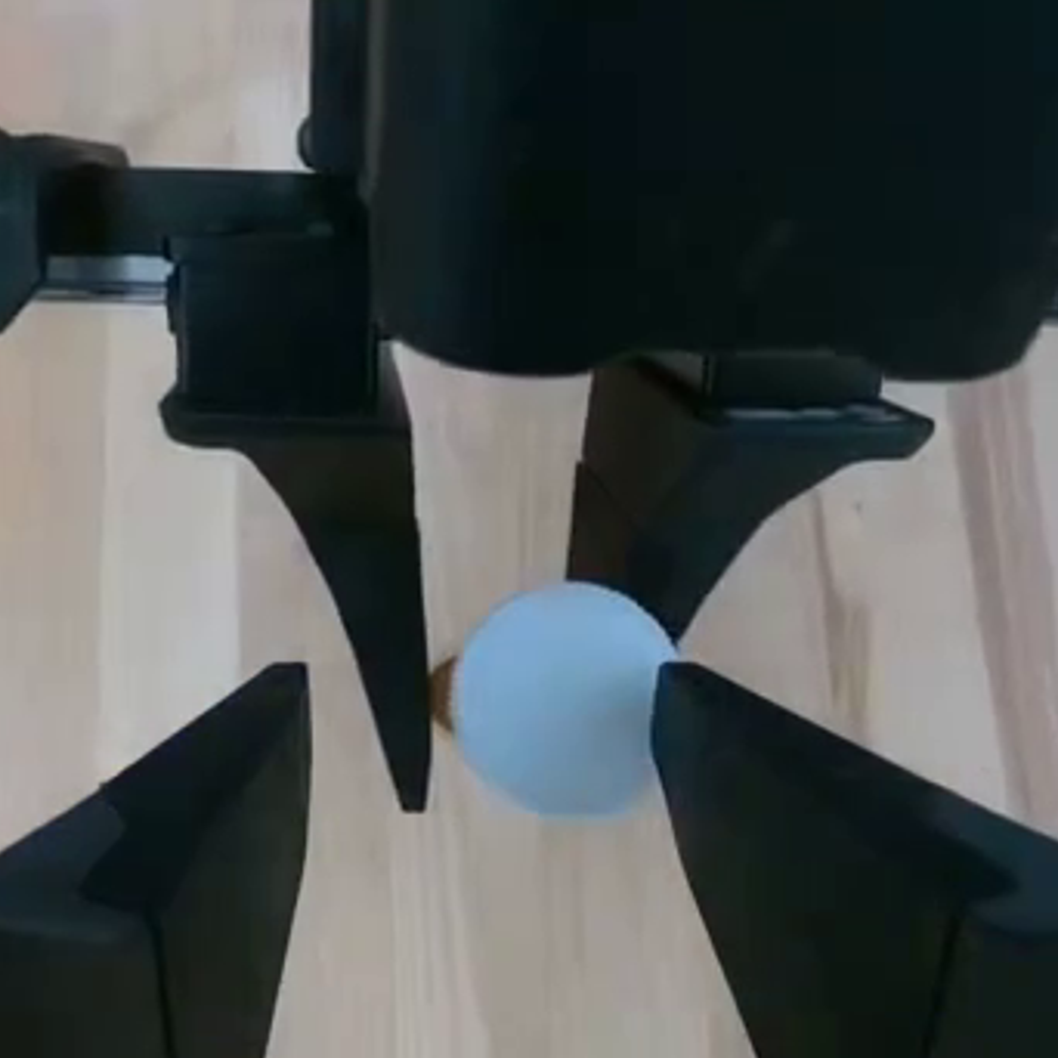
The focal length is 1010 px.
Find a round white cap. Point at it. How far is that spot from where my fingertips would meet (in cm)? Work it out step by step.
Where the fingertips would meet: at (490, 713), depth ≈ 11.0 cm
Round white cap: at (561, 694), depth ≈ 11.1 cm
Forward = object depth − fingertip depth = 11.1 − 11.0 = 0.1 cm
Right of the fingertips ≈ 0.8 cm
Down from the fingertips ≈ -0.2 cm
Straight-line distance = √(forward² + right² + down²) = √(0.1² + 0.8² + (-0.2)²) = 0.8 cm
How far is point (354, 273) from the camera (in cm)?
11.6
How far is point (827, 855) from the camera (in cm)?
7.2
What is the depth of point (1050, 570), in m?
0.31
